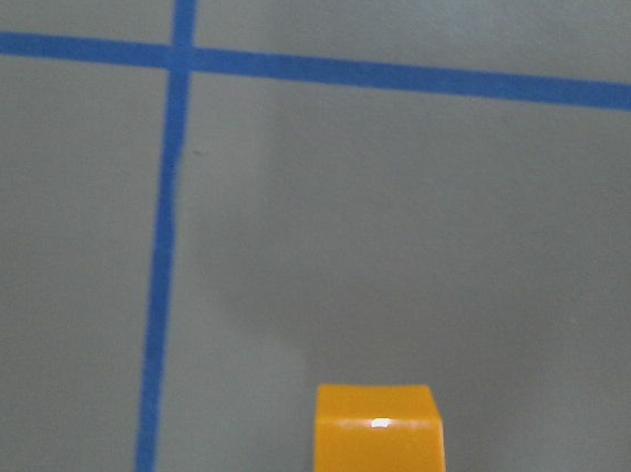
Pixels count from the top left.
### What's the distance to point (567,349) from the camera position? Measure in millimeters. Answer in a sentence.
The camera sees point (567,349) at a depth of 203 millimeters.

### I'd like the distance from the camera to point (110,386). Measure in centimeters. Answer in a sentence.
The distance between the lens and point (110,386) is 23.0 centimeters.

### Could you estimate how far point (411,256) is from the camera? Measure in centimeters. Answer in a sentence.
Measured from the camera, point (411,256) is 21.0 centimeters away.

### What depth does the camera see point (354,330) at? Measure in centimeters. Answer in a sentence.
Point (354,330) is at a depth of 21.4 centimeters.

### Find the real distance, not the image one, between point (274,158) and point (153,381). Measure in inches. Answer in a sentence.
From point (274,158) to point (153,381) it is 4.3 inches.

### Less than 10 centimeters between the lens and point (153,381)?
No.

